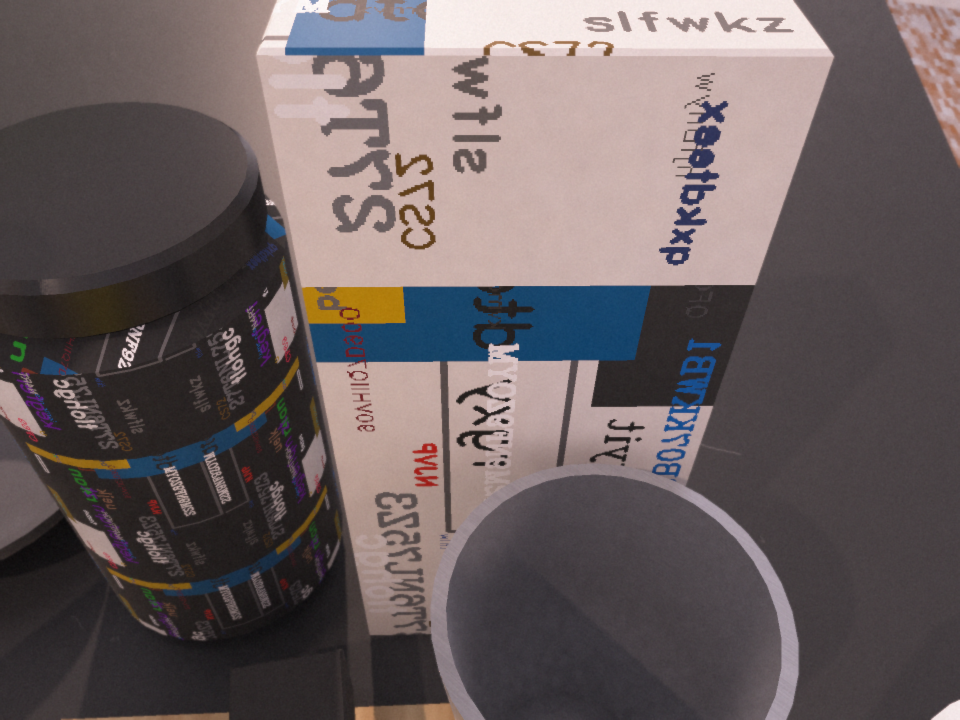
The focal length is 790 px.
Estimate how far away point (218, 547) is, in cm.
20.8
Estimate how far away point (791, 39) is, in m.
0.118
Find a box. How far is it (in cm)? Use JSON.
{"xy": [523, 238], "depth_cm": 13.8}
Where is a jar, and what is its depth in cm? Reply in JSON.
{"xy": [164, 364], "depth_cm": 16.1}
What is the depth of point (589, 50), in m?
0.115
